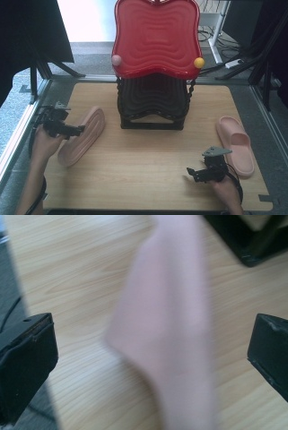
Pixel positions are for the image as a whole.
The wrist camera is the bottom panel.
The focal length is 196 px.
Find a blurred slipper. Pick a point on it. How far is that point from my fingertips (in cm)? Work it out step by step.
Where the fingertips would meet: pixel (158, 326), depth ~ 11.2 cm
Blurred slipper: pixel (170, 331), depth ~ 21.5 cm
Forward = object depth - fingertip depth = 21.5 - 11.2 = 10.3 cm
Right of the fingertips ~ 2.3 cm
Down from the fingertips ~ 0.8 cm
Total distance = sqrt(forward**2 + right**2 + down**2) = sqrt(10.3**2 + 2.3**2 + 0.8**2) = 10.6 cm
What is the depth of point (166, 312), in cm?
22.3
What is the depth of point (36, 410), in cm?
88.0
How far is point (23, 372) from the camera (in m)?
0.067
